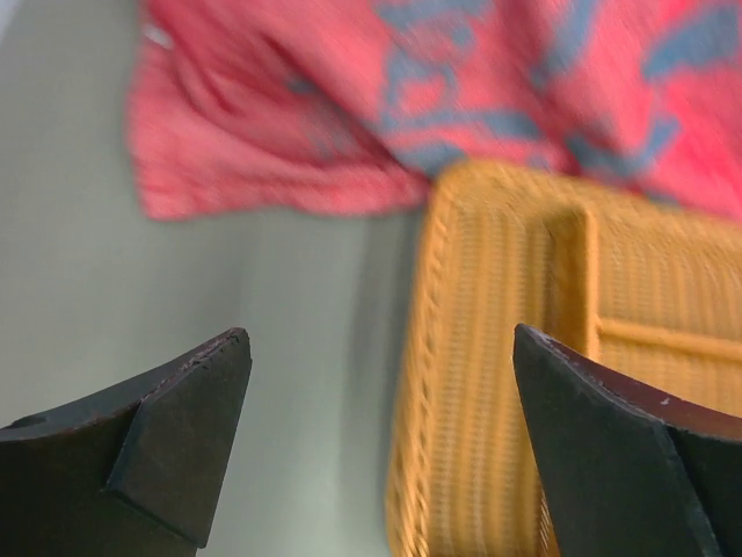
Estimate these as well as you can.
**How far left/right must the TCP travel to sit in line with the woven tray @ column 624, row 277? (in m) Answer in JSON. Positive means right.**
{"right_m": 0.218}

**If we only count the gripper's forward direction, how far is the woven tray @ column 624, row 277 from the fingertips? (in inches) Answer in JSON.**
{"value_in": 7.1}

